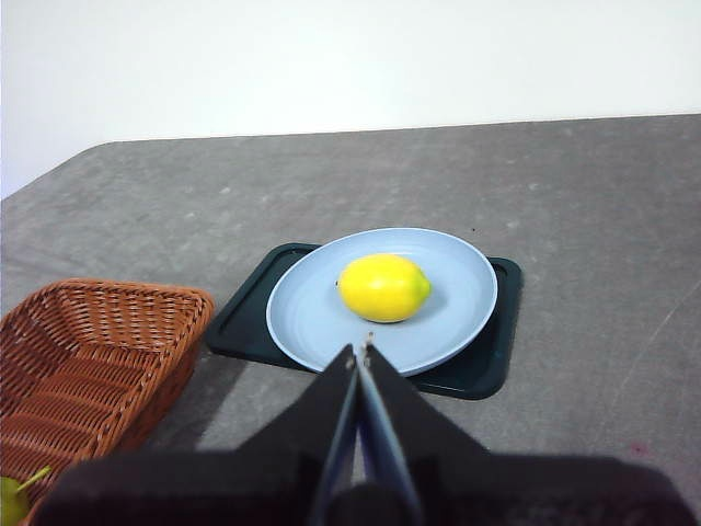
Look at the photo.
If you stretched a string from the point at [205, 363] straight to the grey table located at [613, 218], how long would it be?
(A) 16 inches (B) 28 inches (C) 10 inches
A
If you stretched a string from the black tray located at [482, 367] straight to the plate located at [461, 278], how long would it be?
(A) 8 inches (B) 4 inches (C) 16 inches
B
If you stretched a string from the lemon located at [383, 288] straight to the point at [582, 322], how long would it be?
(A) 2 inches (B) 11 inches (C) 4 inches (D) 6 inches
D
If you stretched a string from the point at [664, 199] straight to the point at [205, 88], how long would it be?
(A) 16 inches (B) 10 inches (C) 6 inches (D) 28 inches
D
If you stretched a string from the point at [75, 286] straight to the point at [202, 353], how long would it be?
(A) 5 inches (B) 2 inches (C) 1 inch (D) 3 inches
A
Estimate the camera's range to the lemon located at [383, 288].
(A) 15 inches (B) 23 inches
A
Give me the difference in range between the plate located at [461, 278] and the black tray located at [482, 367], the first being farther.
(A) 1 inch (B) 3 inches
B
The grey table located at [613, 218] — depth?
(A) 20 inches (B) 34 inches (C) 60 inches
A
